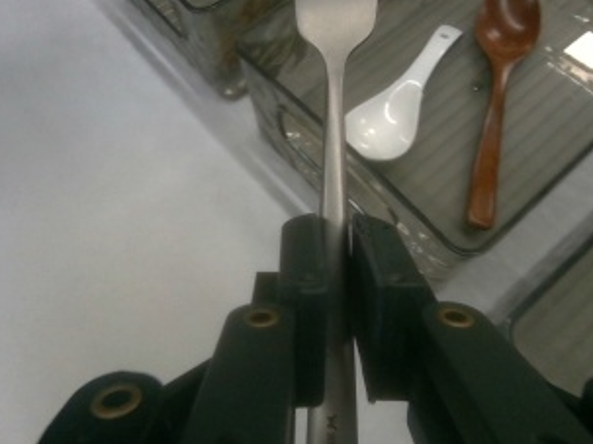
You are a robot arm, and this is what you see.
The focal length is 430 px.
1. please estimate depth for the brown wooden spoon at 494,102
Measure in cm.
26.2 cm
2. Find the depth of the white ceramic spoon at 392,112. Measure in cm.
25.7 cm
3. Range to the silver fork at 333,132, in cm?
9.7 cm
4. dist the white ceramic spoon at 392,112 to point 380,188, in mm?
98 mm
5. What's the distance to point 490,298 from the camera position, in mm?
231 mm
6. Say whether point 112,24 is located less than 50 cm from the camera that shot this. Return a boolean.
True
